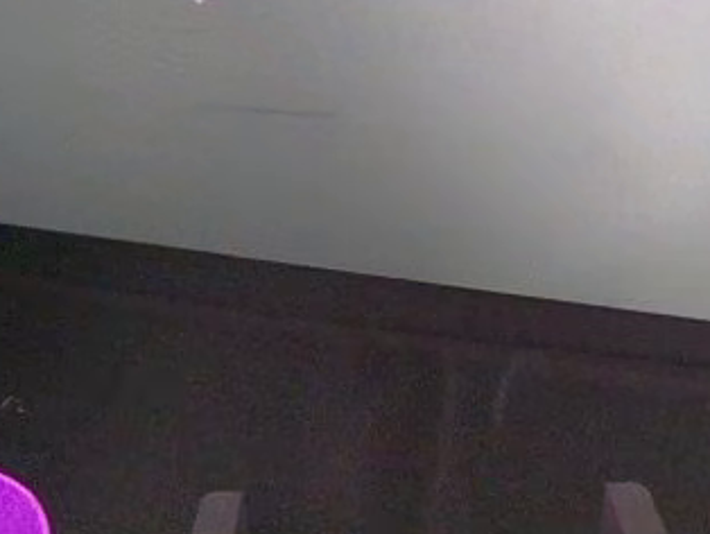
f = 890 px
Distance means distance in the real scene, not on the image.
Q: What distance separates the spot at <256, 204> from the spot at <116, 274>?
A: 14.3 inches.
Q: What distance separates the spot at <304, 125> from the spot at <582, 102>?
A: 8.7 inches.
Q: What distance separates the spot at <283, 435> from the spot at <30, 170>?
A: 22.7 inches.
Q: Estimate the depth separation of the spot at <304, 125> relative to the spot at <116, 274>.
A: 12.0 inches.
